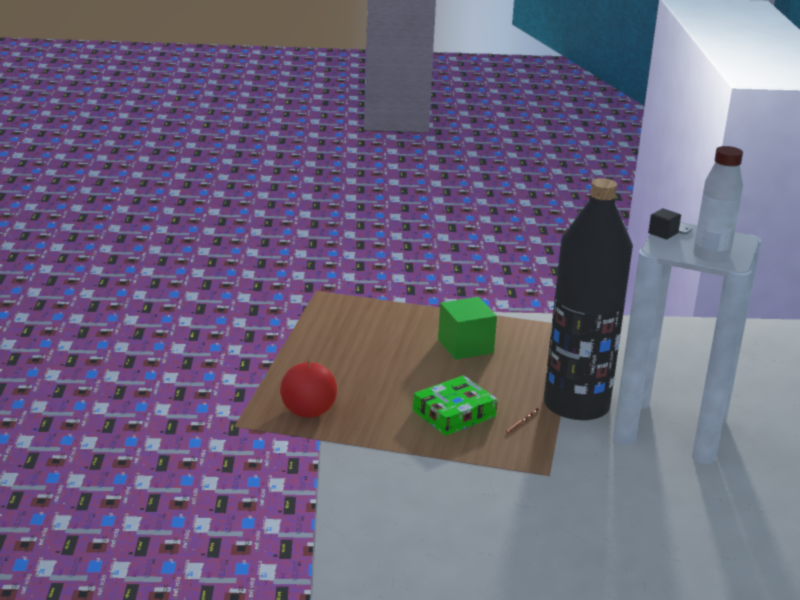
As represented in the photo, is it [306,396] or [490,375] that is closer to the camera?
[306,396]

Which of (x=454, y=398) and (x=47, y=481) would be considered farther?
(x=47, y=481)

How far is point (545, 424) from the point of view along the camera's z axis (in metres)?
1.609

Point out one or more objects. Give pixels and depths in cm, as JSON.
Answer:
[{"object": "cube", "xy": [664, 223], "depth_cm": 149.3}, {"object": "box", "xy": [454, 405], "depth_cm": 158.8}]

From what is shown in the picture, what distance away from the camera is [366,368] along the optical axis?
1714 millimetres

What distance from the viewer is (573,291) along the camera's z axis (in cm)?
154.5

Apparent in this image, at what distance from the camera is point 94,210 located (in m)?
4.321

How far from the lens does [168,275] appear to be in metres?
3.912

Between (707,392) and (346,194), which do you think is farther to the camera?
(346,194)

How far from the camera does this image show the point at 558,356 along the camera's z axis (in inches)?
62.89

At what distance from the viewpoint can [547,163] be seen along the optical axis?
4884 mm

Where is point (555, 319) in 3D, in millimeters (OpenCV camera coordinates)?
(196, 25, 1589)

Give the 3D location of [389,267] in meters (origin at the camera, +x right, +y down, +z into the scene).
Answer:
(-0.034, -0.104, 4.025)

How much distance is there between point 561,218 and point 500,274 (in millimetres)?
521

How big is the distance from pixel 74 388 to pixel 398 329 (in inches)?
68.38

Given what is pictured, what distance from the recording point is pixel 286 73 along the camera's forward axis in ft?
18.841

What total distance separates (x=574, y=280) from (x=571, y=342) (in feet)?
0.280

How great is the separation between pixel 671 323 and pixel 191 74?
4.171 meters
